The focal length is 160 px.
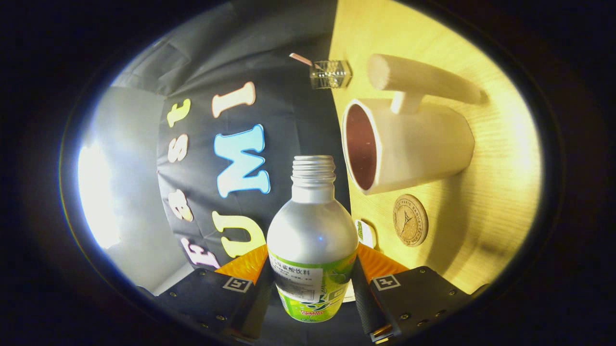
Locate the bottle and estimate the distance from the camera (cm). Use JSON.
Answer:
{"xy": [311, 240], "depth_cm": 8.4}

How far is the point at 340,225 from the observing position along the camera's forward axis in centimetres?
9.4

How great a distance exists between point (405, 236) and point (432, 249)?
0.077 meters

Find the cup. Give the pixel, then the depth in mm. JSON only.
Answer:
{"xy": [409, 149], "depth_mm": 90}

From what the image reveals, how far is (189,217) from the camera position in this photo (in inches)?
29.53

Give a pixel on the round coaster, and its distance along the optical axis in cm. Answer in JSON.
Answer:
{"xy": [409, 220], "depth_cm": 21.8}

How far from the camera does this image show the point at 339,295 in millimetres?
98

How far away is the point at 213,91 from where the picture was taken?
2.213ft

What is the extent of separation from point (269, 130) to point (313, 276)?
2.249 feet

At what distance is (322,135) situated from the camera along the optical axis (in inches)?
25.24

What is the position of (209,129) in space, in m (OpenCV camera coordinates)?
(-0.568, -0.311, 0.689)

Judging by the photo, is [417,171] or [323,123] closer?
[417,171]

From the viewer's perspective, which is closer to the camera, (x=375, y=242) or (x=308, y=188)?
(x=308, y=188)

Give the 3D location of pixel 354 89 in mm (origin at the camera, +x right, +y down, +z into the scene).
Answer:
(113, -277, 349)

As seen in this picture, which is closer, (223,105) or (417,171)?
(417,171)

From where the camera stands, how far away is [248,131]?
0.664 metres

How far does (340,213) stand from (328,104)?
67.0 centimetres

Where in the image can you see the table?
(505,158)

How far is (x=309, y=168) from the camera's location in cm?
9.5

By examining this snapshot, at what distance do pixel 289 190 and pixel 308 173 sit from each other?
584mm

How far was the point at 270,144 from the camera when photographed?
2.170 ft
